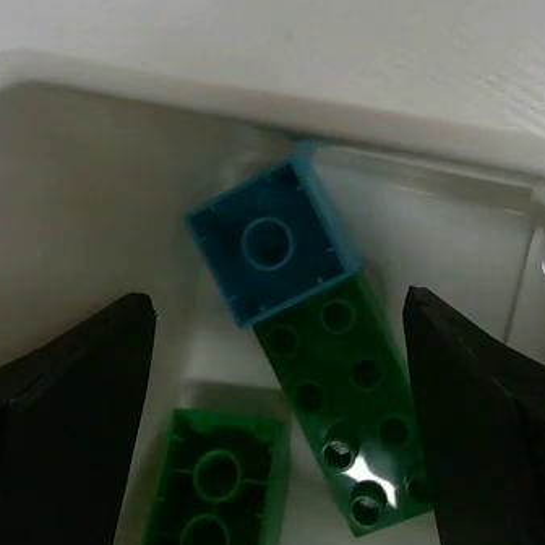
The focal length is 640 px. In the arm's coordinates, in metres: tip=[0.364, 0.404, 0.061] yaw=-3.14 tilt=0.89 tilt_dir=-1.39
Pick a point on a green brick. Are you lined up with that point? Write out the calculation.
Green brick: at (216, 518)
Where the gripper would land, going straight down: (277, 304)
Error right in the image ≈ -0.017 m
Error up in the image ≈ -0.052 m
Image right, in the arm's axes = (cos(yaw), sin(yaw)) = (cos(-3.14), sin(-3.14)) = (-1.000, -0.002)
Image up, in the arm's axes = (-sin(yaw), cos(yaw)) = (0.002, -1.000)
Move = error right × image right + error up × image up = -0.017 × (-1.000, -0.002) + (-0.052) × (0.002, -1.000) = (0.017, 0.052) m
New position = tip + move = (0.364, 0.404) + (0.017, 0.052) = (0.381, 0.456) m
Distance to move = √(0.017² + 0.052²) = 0.055 m
Lined up (within 0.02 m)? 0.055 ≥ 0.02, so no
